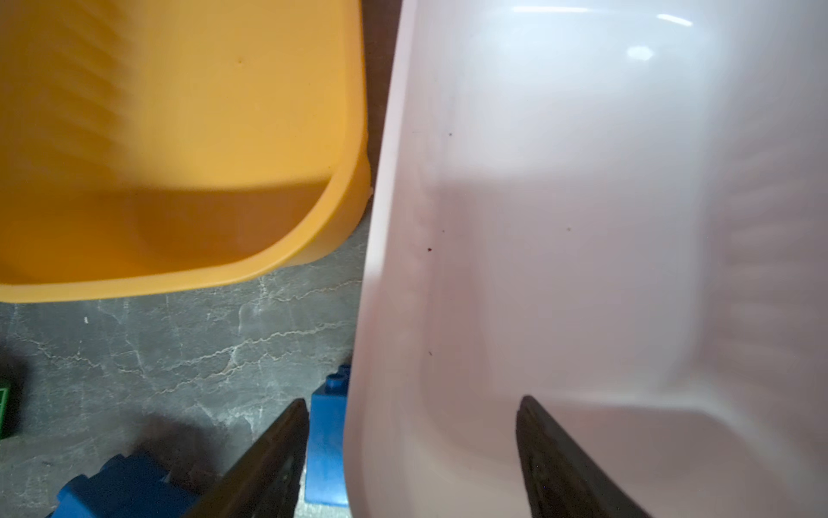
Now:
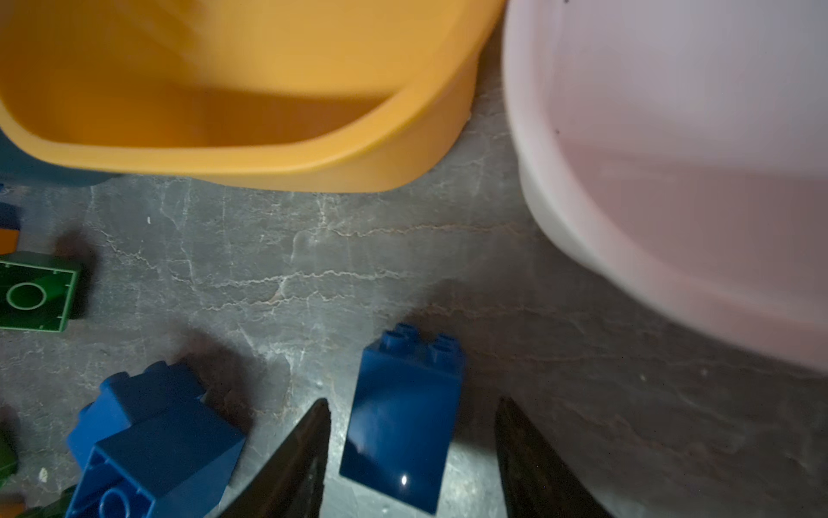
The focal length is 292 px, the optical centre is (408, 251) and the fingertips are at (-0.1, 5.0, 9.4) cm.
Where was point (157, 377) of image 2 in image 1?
[115, 471]
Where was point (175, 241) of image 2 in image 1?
[118, 335]
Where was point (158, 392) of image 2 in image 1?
[120, 485]
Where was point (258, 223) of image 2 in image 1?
[203, 303]
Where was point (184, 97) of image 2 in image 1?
[113, 202]
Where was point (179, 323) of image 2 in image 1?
[132, 413]
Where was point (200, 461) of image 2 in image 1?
out of view
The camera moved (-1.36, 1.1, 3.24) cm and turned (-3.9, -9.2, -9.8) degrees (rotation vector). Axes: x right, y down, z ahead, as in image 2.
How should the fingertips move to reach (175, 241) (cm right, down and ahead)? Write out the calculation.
Same point in image 1: (118, 335)
Lens distortion: small, but non-square pixels can throw off triangulation
Depth by eye ~ 15.2 cm
Right of the camera = (x - centre x) * depth / focal length = (175 - 408) * 15.2 / 292 = -12.1 cm
Down from the camera = (y - centre y) * depth / focal length = (241 - 251) * 15.2 / 292 = -0.5 cm
Offset = (right, down, depth) - fingertips = (-12.1, -0.5, 15.2) - (-0.1, 5.0, 9.4) = (-12.0, -5.5, 5.8) cm
Would closing now pinch that exact spot? no
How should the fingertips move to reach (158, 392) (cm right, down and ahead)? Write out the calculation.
Same point in image 1: (120, 485)
Lens distortion: small
With the camera's turn undone = (120, 485) rotated by (3.9, 9.2, 9.8) degrees = (183, 388)
Parallax in x = 183 - 158 = 25 px
Pixels from centre = 183 - 408 = -225 px
Depth = (focal length * move right - pixels from centre * move ahead) / parallax = (292 * (-1.36) - (-225) * 3.24) / 25 = (-397.12 - (-729)) / 25 = 331.88 / 25 = 13.3 cm
Right of the camera ~ -11.5 cm
Down from the camera ~ 6.0 cm
Offset = (right, down, depth) - fingertips = (-11.5, 6.0, 13.3) - (-0.1, 5.0, 9.4) = (-11.4, 1.0, 3.9) cm
Would closing now pinch that exact spot? no
